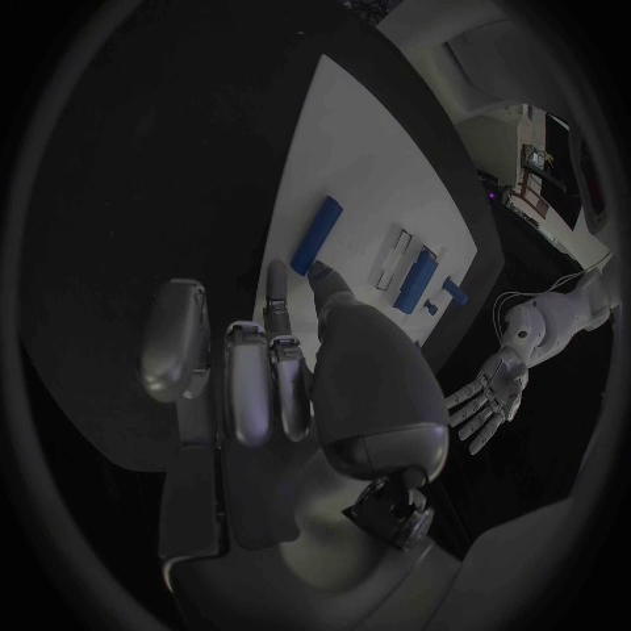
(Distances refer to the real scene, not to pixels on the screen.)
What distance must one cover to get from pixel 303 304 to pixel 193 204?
4.55 inches

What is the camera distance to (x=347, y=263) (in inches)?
6.38

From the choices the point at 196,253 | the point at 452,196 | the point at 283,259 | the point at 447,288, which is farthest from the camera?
the point at 447,288

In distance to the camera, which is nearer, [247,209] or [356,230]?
[247,209]

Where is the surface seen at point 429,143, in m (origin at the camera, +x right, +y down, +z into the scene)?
(0.124, -0.144, 0.127)

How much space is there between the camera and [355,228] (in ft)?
0.480

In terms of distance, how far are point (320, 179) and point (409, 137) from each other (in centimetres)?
9.9

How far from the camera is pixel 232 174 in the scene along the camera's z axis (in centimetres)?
9.3

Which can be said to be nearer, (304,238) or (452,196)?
(304,238)

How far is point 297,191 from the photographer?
0.375 ft

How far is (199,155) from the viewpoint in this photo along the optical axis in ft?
0.255

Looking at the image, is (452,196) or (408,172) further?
(452,196)

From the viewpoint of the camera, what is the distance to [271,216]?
11.9cm

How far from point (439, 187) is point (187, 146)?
252mm

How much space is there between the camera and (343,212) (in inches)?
5.34

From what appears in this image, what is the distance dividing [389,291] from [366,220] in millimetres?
86

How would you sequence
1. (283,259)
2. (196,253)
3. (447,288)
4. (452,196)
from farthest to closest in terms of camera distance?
(447,288) → (452,196) → (283,259) → (196,253)

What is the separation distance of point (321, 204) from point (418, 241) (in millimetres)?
136

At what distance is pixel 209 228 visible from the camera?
10.4 centimetres

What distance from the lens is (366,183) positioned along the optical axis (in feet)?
0.430

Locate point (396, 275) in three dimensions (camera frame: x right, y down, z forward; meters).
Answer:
(0.101, -0.037, 0.195)

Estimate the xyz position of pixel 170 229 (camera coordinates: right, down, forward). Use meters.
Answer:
(-0.095, -0.046, 0.091)

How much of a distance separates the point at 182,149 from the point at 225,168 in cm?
3.0
